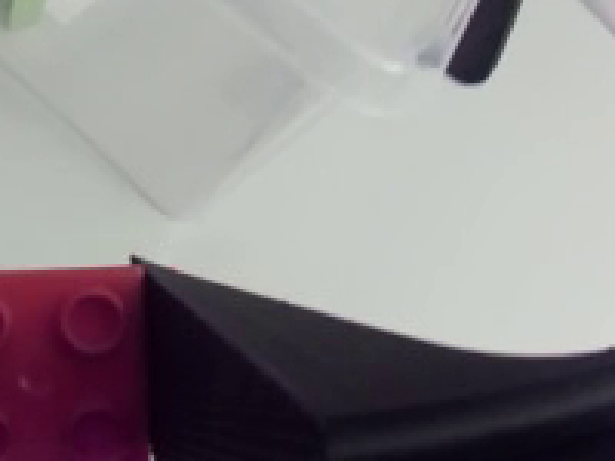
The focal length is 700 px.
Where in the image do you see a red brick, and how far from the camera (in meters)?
[35,379], 0.090 meters

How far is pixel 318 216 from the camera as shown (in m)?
0.372

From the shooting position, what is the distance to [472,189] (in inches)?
17.04

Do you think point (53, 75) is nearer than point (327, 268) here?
Yes

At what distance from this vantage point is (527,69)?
1.674 ft

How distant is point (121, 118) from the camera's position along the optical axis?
29.4 cm

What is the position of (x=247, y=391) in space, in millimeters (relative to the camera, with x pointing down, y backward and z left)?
(14, -61, 5)

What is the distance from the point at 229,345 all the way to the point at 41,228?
0.260 m

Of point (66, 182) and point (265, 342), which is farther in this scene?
point (66, 182)

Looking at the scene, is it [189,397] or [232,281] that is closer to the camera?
[189,397]

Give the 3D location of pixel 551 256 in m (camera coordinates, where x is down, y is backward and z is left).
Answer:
(0.023, -0.447, -0.164)

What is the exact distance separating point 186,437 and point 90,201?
0.840ft

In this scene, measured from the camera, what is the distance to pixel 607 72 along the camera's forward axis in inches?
22.40

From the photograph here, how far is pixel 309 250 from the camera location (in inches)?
14.25

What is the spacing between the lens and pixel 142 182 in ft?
1.059

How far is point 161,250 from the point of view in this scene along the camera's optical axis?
32.4 cm

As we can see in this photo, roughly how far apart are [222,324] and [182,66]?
18.9 cm

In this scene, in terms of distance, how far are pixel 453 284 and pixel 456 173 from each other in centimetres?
7.2
